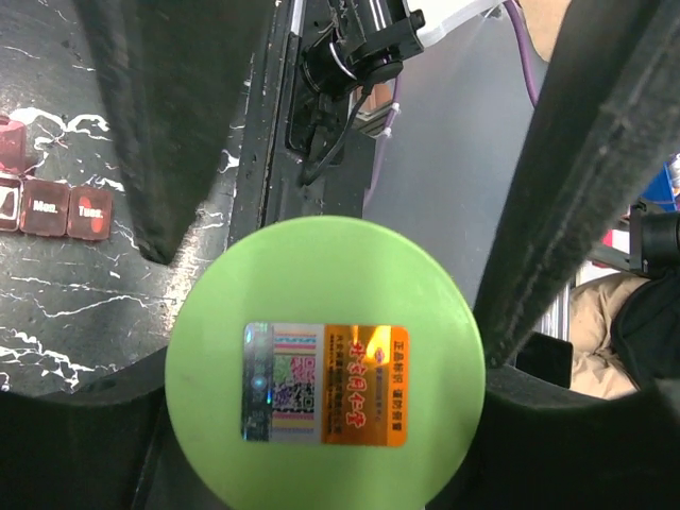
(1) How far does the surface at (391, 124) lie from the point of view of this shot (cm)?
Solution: about 52.4 cm
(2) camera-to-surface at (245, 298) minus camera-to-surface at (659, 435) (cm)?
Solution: about 2.8 cm
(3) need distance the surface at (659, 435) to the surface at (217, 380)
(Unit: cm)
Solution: about 5.2 cm
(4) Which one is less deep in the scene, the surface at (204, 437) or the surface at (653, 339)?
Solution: the surface at (204, 437)
